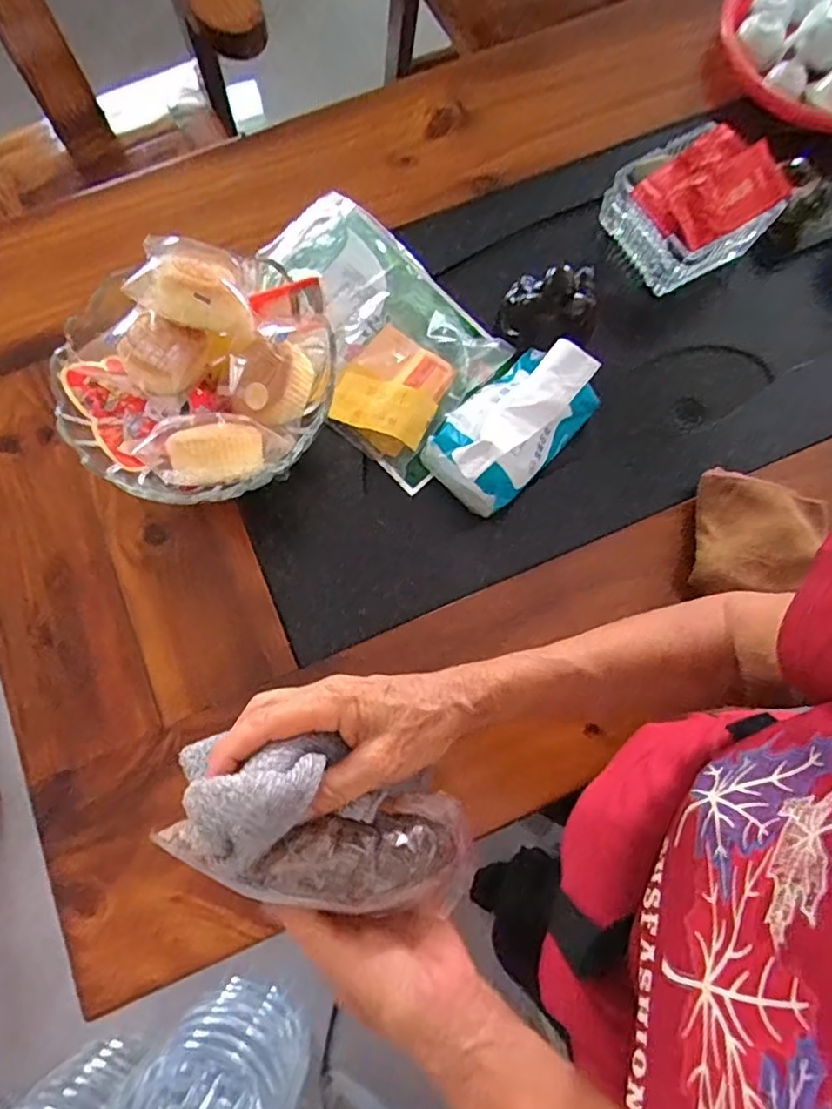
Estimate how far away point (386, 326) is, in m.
0.590
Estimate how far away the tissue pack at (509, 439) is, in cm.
56.6
